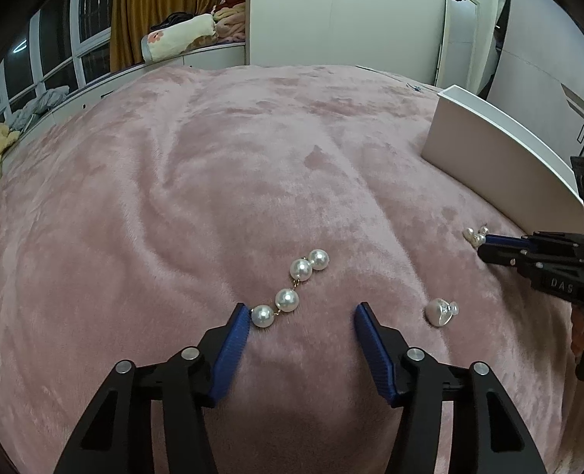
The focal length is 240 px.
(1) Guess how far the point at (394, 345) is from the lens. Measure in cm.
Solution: The point at (394, 345) sits about 7.6 centimetres away.
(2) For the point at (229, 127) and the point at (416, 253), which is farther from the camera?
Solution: The point at (229, 127), it's more distant.
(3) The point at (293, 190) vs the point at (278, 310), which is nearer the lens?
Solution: The point at (278, 310) is nearer.
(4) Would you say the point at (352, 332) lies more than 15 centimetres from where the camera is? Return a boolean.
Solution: False
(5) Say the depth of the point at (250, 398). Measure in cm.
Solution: I'd say 8.3 centimetres.
